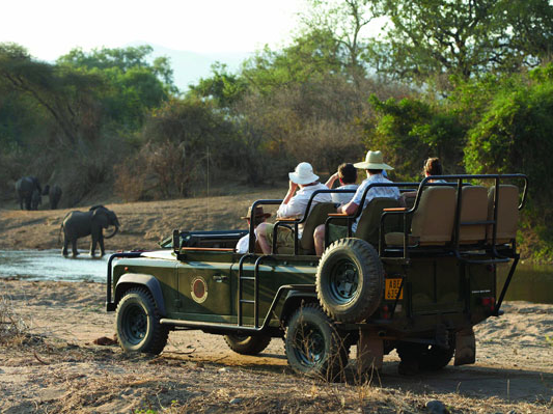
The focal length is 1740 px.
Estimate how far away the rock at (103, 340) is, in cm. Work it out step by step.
Opposite edges: (92, 341), (117, 341)
Real size ≈ 29.8 cm
Apparent size = 117 - 92 = 25 px
Distance from the camera = focal length * real size / apparent size = 1740 * 29.8 / 25 = 2074.1 cm
